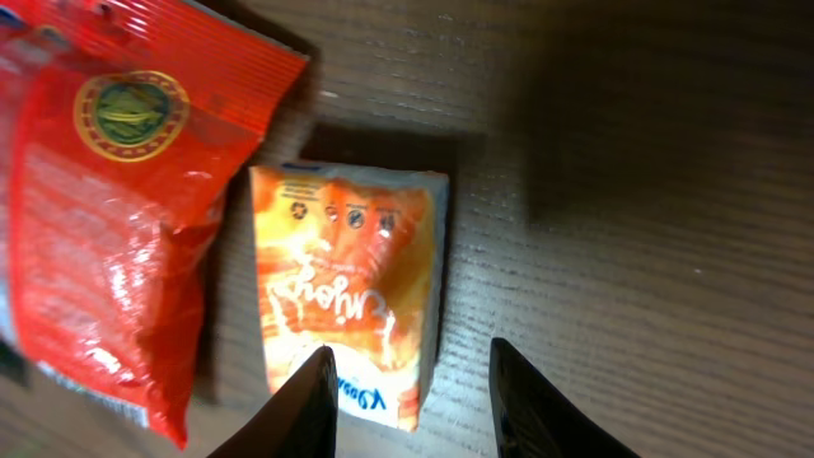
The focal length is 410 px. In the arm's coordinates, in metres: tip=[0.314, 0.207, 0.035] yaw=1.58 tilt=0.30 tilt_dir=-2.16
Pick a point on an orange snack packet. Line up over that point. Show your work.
Orange snack packet: pixel (349, 220)
Going straight down, the gripper lands at: (418, 341)
Gap right in the image ≈ -0.018 m
Gap up in the image ≈ 0.033 m
Image right, in the arm's axes = (cos(yaw), sin(yaw)) = (cos(1.58), sin(1.58)) = (-0.009, 1.000)
Image up, in the arm's axes = (-sin(yaw), cos(yaw)) = (-1.000, -0.009)
Move = gap right × image right + gap up × image up = -0.018 × (-0.009, 1.000) + 0.033 × (-1.000, -0.009) = (-0.033, -0.018) m
Target = tip + move = (0.314, 0.207) + (-0.033, -0.018) = (0.281, 0.189) m
Distance to move = √((-0.033)² + (-0.018)²) = 0.038 m
Lined up already (within 0.02 m)? 0.038 ≥ 0.02, so no
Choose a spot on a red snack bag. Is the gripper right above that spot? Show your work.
Red snack bag: pixel (145, 108)
Going straight down, the gripper lands at: (418, 341)
Gap right in the image ≈ -0.077 m
Gap up in the image ≈ 0.061 m
Image right, in the arm's axes = (cos(yaw), sin(yaw)) = (cos(1.58), sin(1.58)) = (-0.009, 1.000)
Image up, in the arm's axes = (-sin(yaw), cos(yaw)) = (-1.000, -0.009)
Move = gap right × image right + gap up × image up = -0.077 × (-0.009, 1.000) + 0.061 × (-1.000, -0.009) = (-0.060, -0.078) m
Target = tip + move = (0.314, 0.207) + (-0.060, -0.078) = (0.254, 0.129) m
Distance to move = √((-0.060)² + (-0.078)²) = 0.098 m
Lined up (within 0.02 m)? 0.098 ≥ 0.02, so no
